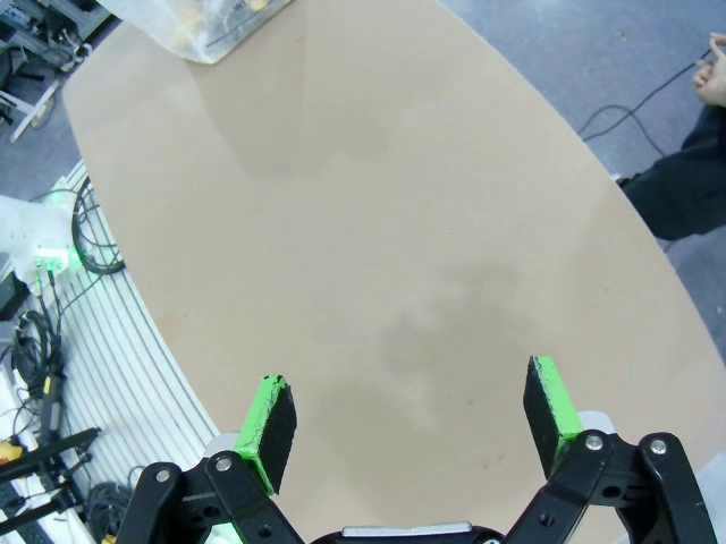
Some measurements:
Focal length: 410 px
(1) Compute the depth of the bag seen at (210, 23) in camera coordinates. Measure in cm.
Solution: 47.8 cm
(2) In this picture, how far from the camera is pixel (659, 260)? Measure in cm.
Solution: 43.3 cm
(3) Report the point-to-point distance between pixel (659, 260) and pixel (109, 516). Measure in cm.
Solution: 109.1 cm
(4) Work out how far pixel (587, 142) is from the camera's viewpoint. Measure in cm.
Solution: 129.4 cm
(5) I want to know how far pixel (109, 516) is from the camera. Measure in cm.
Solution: 65.9 cm
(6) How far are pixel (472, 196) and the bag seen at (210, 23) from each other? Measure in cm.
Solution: 43.8 cm
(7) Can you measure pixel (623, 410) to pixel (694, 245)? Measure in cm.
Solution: 121.9 cm
